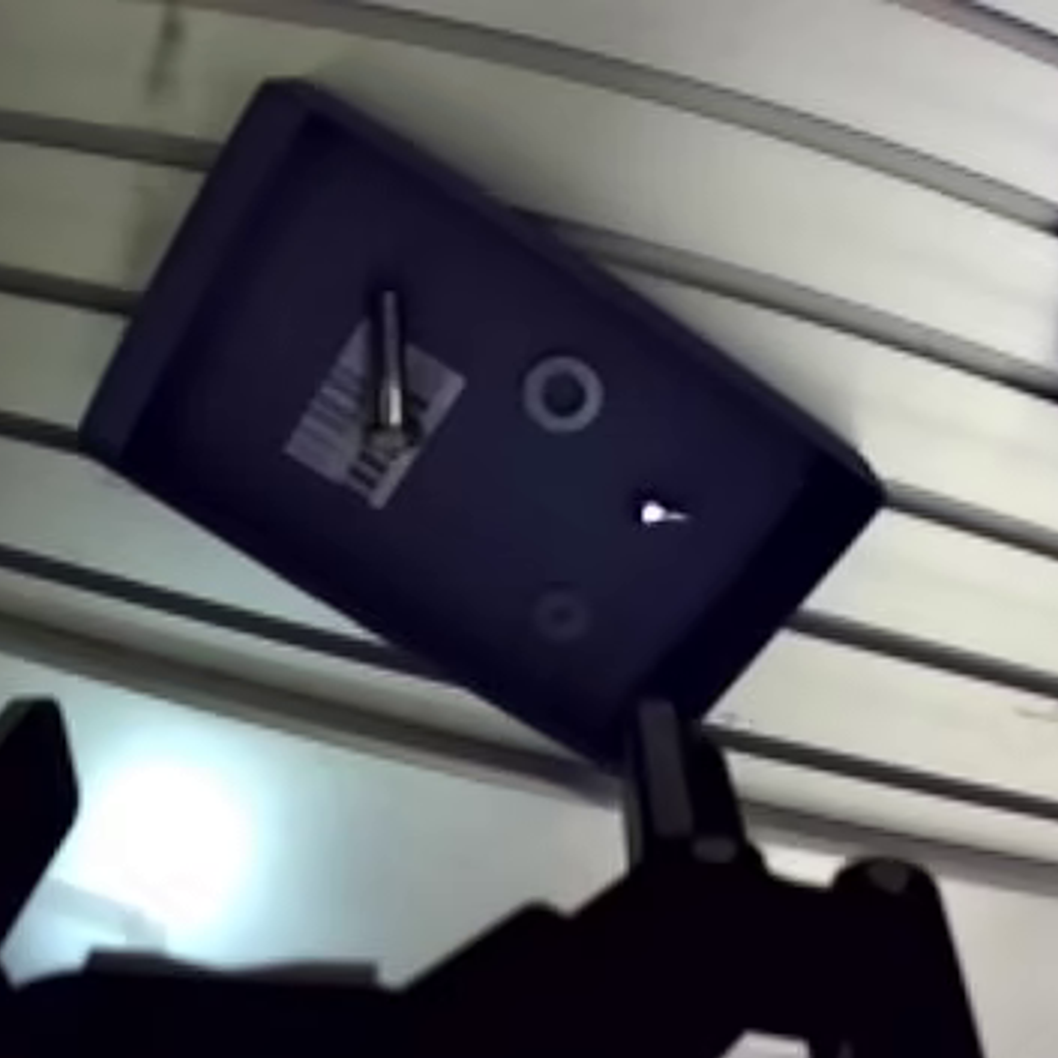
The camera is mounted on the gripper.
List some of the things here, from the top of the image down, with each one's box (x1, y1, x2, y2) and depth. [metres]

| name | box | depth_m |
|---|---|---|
| dark gray tray | [84, 84, 881, 761] | 0.352 |
| small metal screw | [366, 288, 417, 459] | 0.328 |
| metal washer | [522, 354, 605, 435] | 0.332 |
| metal washer | [530, 587, 593, 644] | 0.367 |

